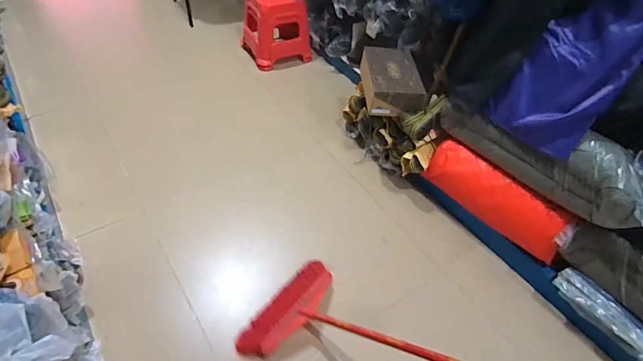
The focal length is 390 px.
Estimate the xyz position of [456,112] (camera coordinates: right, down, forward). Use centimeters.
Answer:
(48.4, -24.1, 140.3)

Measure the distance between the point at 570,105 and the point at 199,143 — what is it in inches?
56.72

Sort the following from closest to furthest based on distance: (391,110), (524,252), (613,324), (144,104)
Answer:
(613,324), (524,252), (391,110), (144,104)

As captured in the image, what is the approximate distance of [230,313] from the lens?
1.260 meters

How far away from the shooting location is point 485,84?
1313 mm

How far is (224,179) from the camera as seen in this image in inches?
64.21

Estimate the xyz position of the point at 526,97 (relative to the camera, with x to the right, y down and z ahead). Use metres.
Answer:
(0.644, -0.262, 1.232)

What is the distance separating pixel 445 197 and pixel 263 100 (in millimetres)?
1069

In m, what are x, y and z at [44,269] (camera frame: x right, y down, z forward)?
(-0.625, 0.200, 0.886)

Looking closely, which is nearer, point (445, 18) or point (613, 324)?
point (613, 324)

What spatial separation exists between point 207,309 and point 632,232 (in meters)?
1.254

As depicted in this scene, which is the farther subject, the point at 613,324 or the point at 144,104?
the point at 144,104

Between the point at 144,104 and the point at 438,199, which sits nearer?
the point at 438,199

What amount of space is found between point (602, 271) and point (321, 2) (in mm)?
1803

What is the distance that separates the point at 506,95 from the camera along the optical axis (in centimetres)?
127.6

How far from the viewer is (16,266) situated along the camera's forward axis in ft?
2.729

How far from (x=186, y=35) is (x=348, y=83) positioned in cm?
113.2

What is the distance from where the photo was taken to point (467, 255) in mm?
1463

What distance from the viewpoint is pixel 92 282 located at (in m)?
1.320

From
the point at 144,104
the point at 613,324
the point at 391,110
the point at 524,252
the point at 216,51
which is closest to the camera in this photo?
the point at 613,324

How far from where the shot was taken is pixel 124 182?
1607 mm

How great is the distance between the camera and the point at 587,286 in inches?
47.01

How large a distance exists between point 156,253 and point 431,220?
1031 mm
